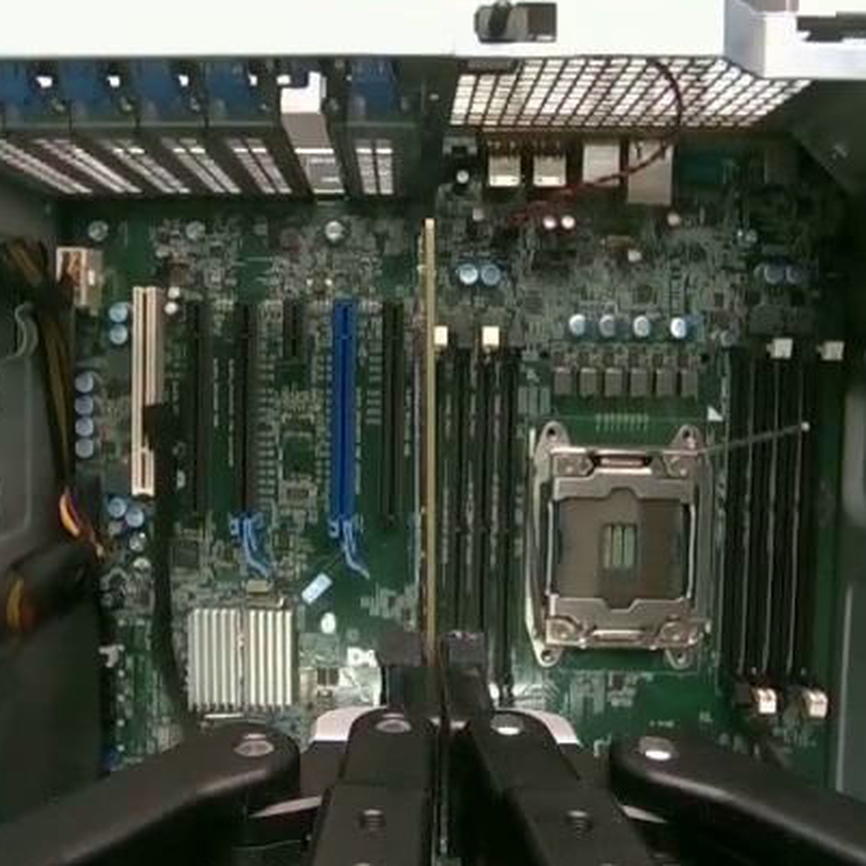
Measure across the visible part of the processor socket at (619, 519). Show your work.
Actual size ≈ 8.3 cm
Edges: (619, 448), (619, 646)
Apparent size = 646 - 448 = 198 px
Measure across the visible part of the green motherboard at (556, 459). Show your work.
Actual size ≈ 31.8 cm
Edges: (83, 465), (837, 457)
Apparent size = sqrt((837 - 83)^2 + (465 - 457)^2) = 754 px
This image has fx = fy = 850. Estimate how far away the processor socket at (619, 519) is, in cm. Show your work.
Distance = focal length * actual size / apparent size = 850 * 8.3 / 198 = 35.6 cm
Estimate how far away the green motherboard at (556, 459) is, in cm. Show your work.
Distance = focal length * actual size / apparent size = 850 * 31.8 / 754 = 35.8 cm
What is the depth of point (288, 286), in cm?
35.9
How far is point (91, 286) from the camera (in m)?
0.346
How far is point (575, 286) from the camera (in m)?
0.354
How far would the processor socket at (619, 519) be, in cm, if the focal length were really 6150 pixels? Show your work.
Distance = focal length * actual size / apparent size = 6150 * 8.3 / 198 = 257.8 cm
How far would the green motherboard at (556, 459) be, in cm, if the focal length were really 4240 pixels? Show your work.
Distance = focal length * actual size / apparent size = 4240 * 31.8 / 754 = 178.8 cm
